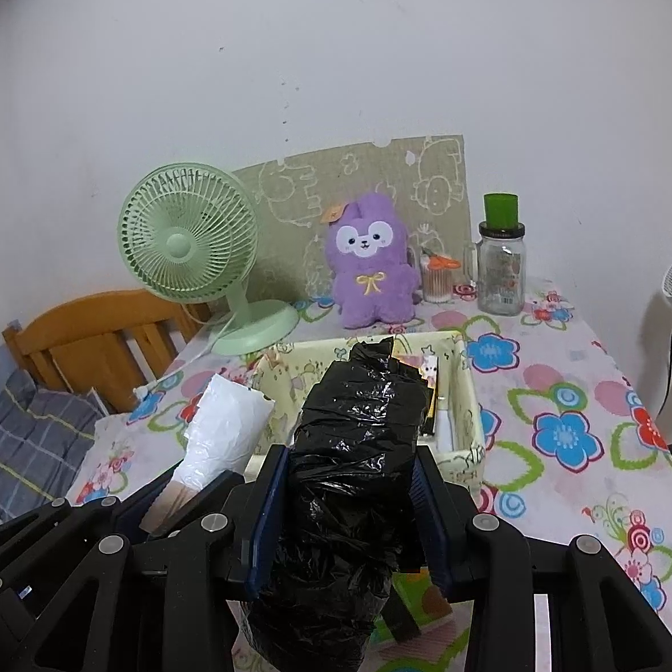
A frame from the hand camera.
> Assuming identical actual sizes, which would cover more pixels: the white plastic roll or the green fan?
The white plastic roll
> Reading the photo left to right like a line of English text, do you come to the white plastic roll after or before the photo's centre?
Before
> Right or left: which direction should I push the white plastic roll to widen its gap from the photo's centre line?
Left
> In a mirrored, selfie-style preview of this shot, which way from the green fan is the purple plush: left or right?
Left
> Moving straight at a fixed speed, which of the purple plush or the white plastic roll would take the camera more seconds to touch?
The purple plush
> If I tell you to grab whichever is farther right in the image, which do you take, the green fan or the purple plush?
The purple plush
